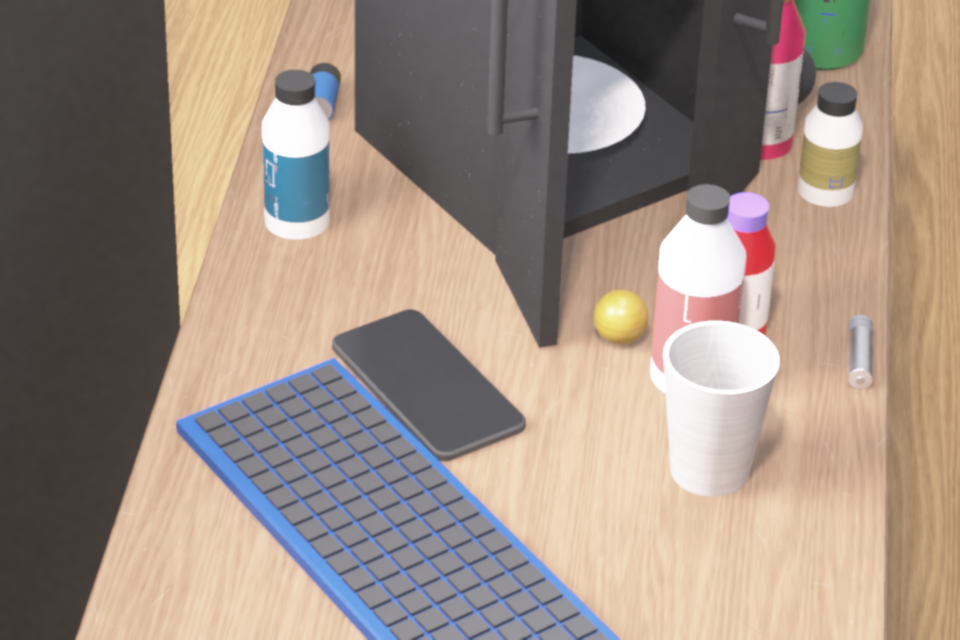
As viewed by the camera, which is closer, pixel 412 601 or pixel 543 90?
pixel 412 601

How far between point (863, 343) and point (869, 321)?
30 mm

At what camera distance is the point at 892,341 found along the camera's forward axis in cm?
309.9

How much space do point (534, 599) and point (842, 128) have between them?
530 millimetres

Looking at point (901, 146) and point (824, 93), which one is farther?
point (901, 146)

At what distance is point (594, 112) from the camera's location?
7.382 feet

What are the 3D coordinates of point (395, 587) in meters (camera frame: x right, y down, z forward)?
(-0.055, 0.173, 1.811)

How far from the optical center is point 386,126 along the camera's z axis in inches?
86.84

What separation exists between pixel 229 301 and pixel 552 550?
0.353 meters

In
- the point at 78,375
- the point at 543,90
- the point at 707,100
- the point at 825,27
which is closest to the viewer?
the point at 543,90

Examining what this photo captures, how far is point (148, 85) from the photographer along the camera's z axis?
107.18 inches

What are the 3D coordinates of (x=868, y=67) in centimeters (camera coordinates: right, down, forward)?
(32.6, -21.2, 235.0)

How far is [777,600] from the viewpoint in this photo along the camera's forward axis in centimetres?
183.6

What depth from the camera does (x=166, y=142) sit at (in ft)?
9.310

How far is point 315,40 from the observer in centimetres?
236.0

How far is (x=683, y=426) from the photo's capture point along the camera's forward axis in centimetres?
188.1

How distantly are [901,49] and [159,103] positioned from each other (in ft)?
3.856
